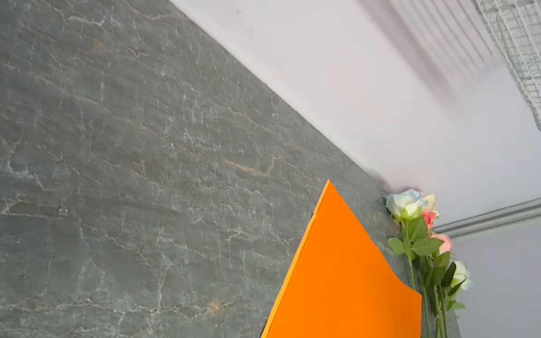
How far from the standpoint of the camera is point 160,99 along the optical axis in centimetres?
34.8

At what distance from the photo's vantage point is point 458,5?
51.2 cm

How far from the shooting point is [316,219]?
49.3 cm

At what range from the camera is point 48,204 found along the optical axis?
214 millimetres

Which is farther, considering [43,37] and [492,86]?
[492,86]

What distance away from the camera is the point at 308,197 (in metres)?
0.502

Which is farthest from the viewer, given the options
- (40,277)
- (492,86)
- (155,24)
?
(492,86)

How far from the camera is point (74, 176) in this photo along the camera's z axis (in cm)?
23.8

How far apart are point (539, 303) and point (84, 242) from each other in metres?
0.892

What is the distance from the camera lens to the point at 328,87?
0.578 m

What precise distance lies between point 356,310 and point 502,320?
0.470 meters

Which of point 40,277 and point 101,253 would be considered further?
point 101,253

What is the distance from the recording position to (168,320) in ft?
0.826

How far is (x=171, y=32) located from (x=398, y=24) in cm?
33.8

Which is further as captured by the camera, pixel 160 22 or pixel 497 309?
pixel 497 309

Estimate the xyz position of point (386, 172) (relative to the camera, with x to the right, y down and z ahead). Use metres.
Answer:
(0.248, 0.012, 0.745)

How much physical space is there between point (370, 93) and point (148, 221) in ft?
1.516

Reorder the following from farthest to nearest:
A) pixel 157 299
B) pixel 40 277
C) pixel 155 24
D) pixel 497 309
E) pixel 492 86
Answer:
pixel 497 309, pixel 492 86, pixel 155 24, pixel 157 299, pixel 40 277

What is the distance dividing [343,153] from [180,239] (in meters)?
0.442

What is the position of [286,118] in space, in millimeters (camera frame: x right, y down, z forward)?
(23, -79, 549)

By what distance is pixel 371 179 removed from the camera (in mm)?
714

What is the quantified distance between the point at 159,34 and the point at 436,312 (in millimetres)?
709

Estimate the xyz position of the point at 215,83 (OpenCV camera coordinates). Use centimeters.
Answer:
(-8.0, -11.1, 43.7)
